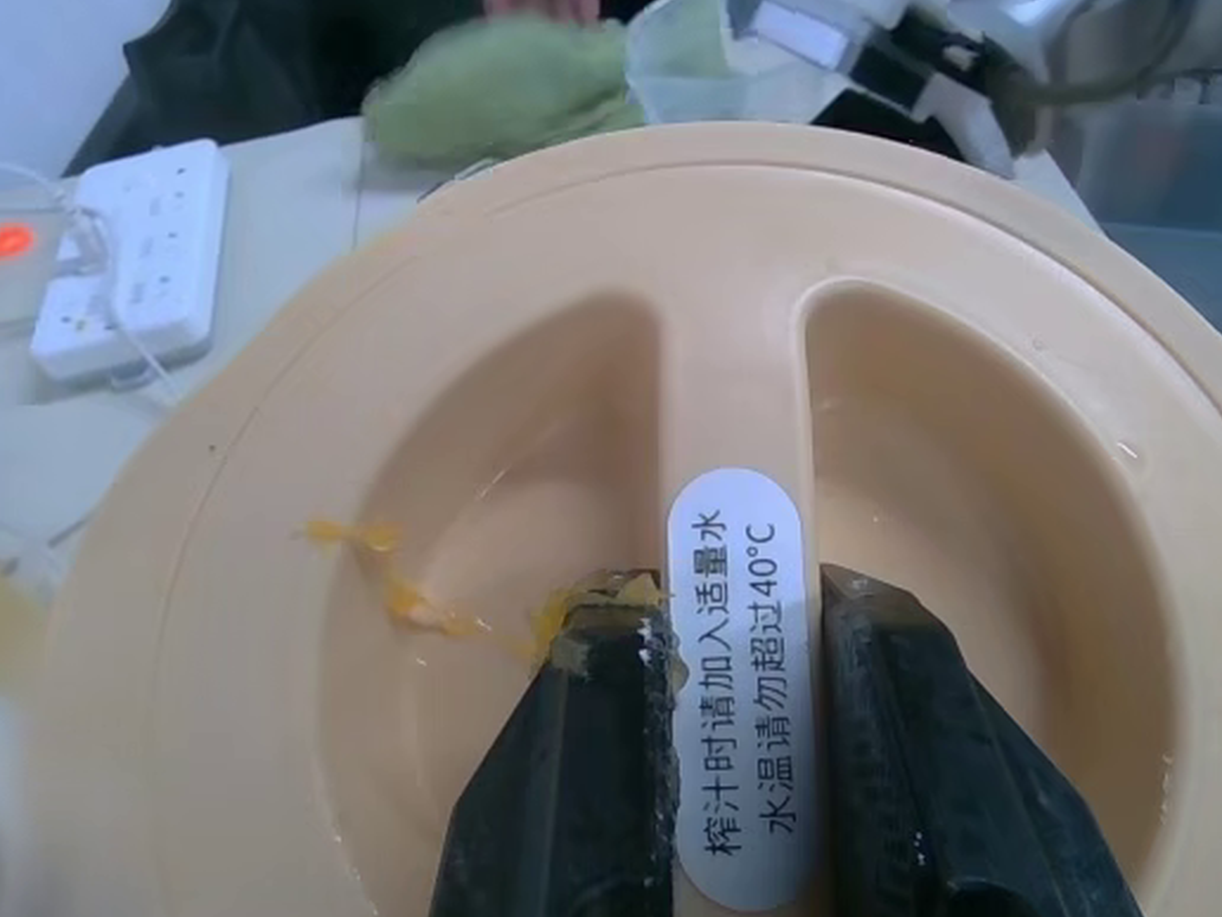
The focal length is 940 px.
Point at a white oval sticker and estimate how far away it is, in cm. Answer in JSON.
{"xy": [732, 667], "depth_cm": 8.7}
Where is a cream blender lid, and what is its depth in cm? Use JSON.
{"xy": [245, 738], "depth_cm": 9.5}
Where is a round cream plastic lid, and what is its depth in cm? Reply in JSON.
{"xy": [339, 667], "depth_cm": 10.0}
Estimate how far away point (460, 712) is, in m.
0.109
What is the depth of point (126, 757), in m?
0.094
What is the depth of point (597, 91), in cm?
55.0
